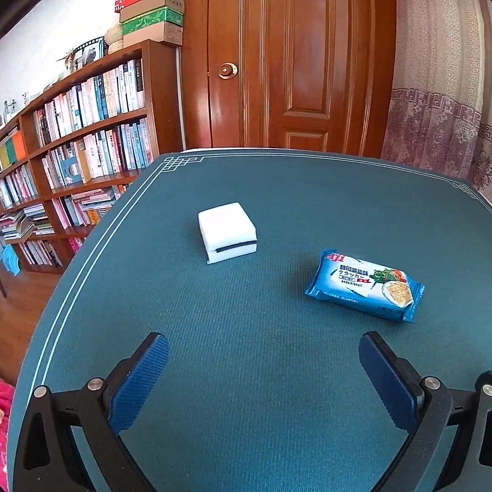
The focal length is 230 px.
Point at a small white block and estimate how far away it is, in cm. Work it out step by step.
Position in the image: (226, 229)
Endpoints: (203, 238), (253, 224)
Size in the image = √((253 - 203)² + (238 - 224)²) = 52 px
Physical size ≈ 4.6 cm
Depth = focal length × physical size / size in the image = 230 × 4.6 / 52 = 20.3 cm
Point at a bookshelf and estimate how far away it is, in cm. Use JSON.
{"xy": [161, 77], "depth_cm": 55.3}
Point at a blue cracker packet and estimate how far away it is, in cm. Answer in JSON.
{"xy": [382, 291], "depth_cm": 16.5}
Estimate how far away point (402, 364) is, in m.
0.078
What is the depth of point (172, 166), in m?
0.379
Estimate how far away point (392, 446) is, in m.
0.101
